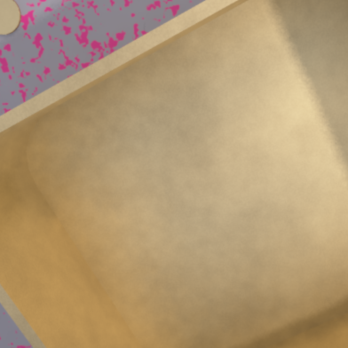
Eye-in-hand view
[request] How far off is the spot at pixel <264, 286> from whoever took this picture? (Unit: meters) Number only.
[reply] 0.295
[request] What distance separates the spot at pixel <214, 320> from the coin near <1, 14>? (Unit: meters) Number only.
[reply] 0.221
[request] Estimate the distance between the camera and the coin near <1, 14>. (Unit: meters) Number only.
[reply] 0.261
